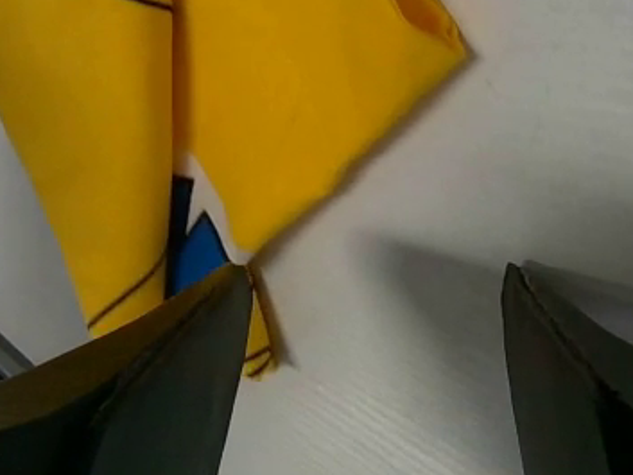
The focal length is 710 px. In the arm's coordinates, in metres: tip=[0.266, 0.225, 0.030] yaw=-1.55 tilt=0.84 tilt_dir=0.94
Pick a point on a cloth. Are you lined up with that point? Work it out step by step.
Cloth: pixel (282, 17)
Spot straight below the gripper: (436, 251)
Error right in the image ≈ -0.045 m
Error up in the image ≈ 0.048 m
Image right, in the arm's axes = (cos(yaw), sin(yaw)) = (cos(-1.55), sin(-1.55)) = (0.021, -1.000)
Image up, in the arm's axes = (-sin(yaw), cos(yaw)) = (1.000, 0.021)
Move = error right × image right + error up × image up = -0.045 × (0.021, -1.000) + 0.048 × (1.000, 0.021) = (0.047, 0.046) m
Target = tip + move = (0.266, 0.225) + (0.047, 0.046) = (0.313, 0.271) m
Distance to move = √(0.047² + 0.046²) = 0.066 m
Lined up (within 0.02 m)? 0.066 ≥ 0.02, so no
